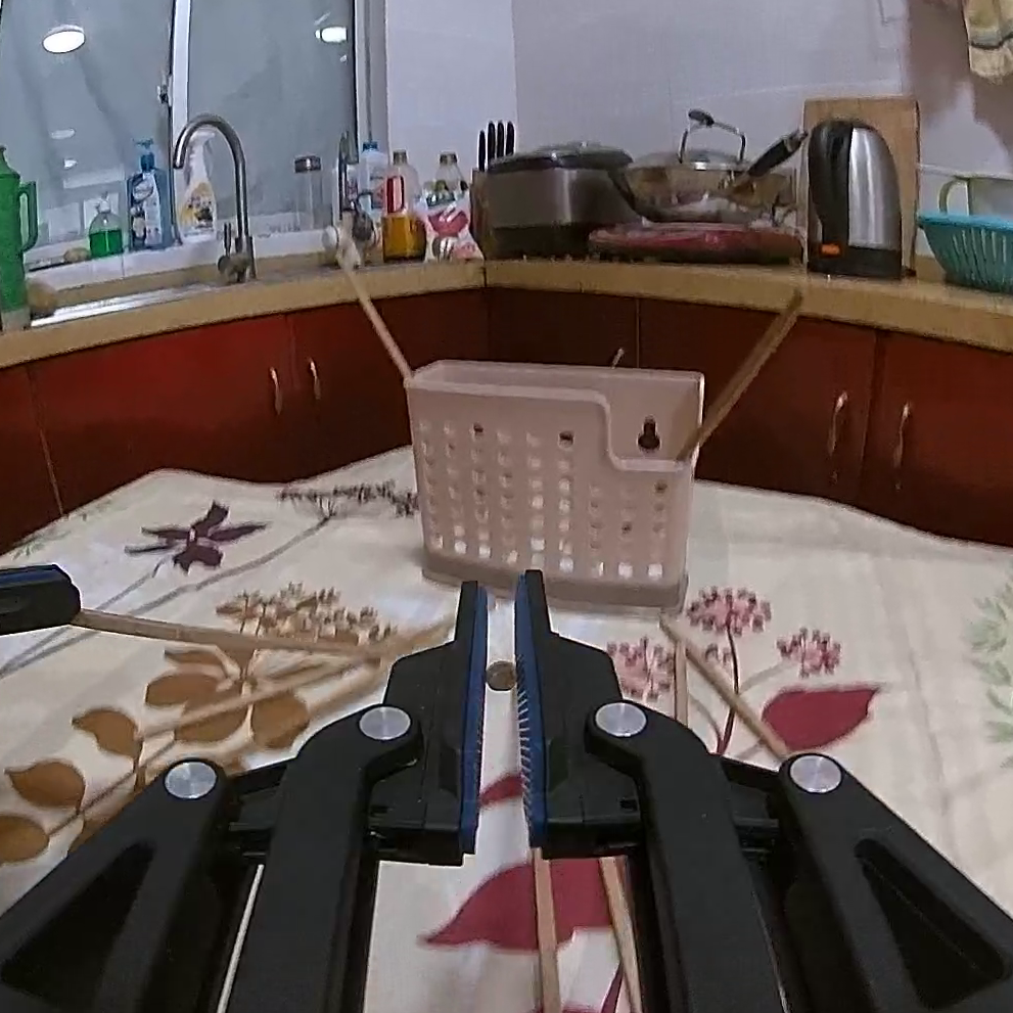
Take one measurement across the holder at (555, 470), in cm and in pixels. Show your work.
Real span ≈ 18.0 cm
Edge pixels: (415, 474), (692, 499)
Span in the image = √((692 − 415)² + (499 − 474)²) = 278 px
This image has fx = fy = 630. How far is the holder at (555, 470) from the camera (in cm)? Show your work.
Distance = focal length × real span / span in the image = 630 × 18.0 / 278 = 40.8 cm
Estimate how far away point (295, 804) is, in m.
0.06
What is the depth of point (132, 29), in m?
1.18
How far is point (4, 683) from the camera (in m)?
0.30
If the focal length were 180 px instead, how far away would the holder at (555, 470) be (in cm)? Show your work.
Distance = focal length × real span / span in the image = 180 × 18.0 / 278 = 11.7 cm
